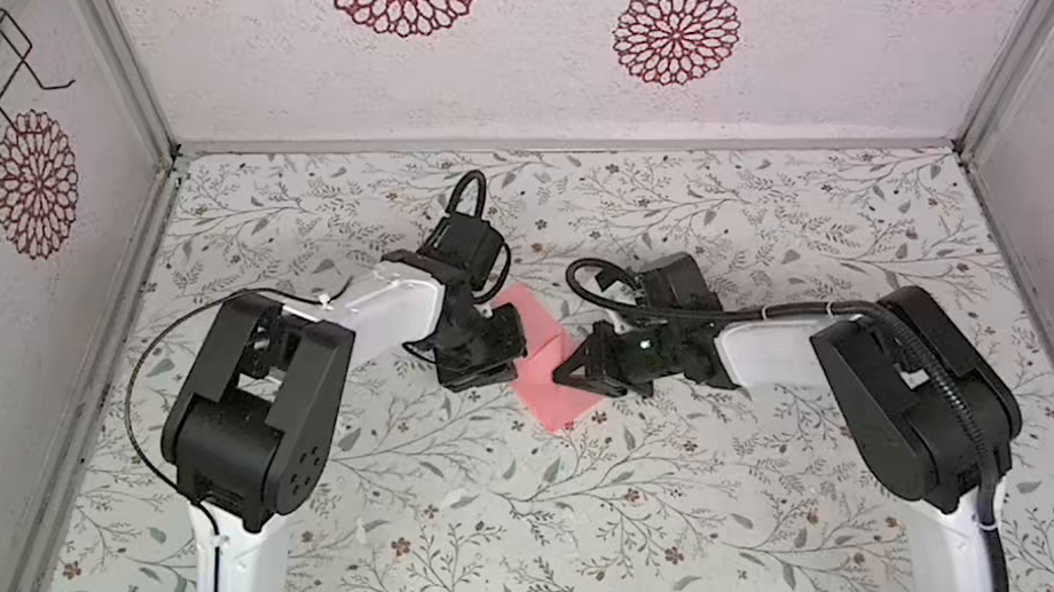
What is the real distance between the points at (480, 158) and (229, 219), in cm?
35.4
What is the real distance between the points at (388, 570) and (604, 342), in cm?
31.9
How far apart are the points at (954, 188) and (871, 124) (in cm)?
15.2
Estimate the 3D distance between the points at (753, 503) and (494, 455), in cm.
28.2
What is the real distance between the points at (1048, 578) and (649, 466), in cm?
40.9
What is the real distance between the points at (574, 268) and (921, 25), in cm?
61.2
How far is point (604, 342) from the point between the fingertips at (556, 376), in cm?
10.9
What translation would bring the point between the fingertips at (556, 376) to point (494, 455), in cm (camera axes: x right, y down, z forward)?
-7.0, 7.7, -6.0
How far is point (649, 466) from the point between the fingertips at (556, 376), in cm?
14.9
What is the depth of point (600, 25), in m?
1.138
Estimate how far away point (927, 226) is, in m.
1.159
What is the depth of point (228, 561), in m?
0.576
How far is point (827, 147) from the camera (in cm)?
125.5
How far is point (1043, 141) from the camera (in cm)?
116.7
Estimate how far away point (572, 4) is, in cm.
111.3
